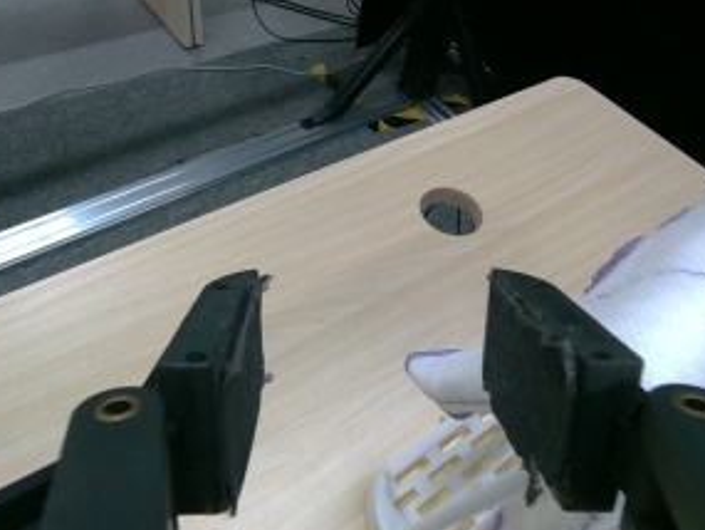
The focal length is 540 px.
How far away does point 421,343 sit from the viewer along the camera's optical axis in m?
0.340

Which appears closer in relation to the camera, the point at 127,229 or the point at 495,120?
the point at 495,120

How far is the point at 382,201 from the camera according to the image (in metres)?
0.410

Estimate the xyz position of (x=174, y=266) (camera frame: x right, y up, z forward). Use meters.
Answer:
(-0.116, -0.001, 0.346)

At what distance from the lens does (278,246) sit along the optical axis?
36.8 centimetres

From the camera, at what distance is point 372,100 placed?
148.4cm

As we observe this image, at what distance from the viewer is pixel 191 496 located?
0.234 feet

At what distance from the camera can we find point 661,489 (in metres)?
0.061

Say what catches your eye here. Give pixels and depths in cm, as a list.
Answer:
- rack (436,489): 27.6 cm

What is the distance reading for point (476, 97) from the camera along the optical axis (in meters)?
1.362

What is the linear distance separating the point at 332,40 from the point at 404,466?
160.4 cm

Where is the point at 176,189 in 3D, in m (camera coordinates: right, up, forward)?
(-0.397, 0.171, 1.202)

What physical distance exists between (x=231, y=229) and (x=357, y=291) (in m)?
0.098

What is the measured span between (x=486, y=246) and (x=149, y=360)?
9.64 inches

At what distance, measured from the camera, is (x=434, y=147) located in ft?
1.504

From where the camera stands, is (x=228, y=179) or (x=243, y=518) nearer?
(x=243, y=518)

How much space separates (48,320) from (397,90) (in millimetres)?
1359

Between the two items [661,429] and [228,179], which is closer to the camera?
[661,429]
